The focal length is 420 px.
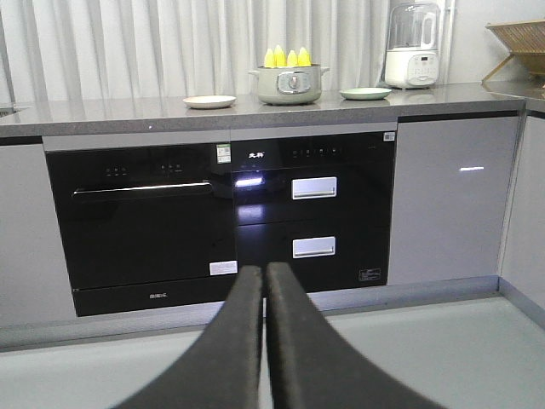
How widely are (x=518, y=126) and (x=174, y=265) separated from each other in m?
1.340

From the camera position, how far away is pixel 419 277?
171.1cm

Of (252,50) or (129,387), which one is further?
(252,50)

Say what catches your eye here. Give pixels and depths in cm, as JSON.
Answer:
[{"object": "cream plate", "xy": [210, 101], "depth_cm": 161.0}, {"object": "grey-green pot", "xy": [289, 83], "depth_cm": 148.1}, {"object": "green plate", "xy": [365, 93], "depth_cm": 160.5}]

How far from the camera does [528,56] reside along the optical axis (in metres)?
1.950

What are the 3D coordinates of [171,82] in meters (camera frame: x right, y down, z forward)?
(-0.421, -0.484, 1.948)

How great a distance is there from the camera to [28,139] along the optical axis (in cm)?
133.0

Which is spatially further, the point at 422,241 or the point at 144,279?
the point at 422,241

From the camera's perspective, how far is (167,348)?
154.7 centimetres

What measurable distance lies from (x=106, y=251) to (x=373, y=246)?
0.983 metres

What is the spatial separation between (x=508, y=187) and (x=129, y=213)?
1.402 metres

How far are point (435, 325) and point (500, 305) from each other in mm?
320

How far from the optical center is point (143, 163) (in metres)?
1.408

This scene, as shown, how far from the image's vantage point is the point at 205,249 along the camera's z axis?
60.61 inches

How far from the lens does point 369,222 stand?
160.3cm

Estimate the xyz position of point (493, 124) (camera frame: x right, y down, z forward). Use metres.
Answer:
(0.824, -0.225, 1.526)

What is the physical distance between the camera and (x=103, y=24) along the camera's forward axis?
6.010 feet

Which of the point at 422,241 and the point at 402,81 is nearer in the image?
the point at 422,241
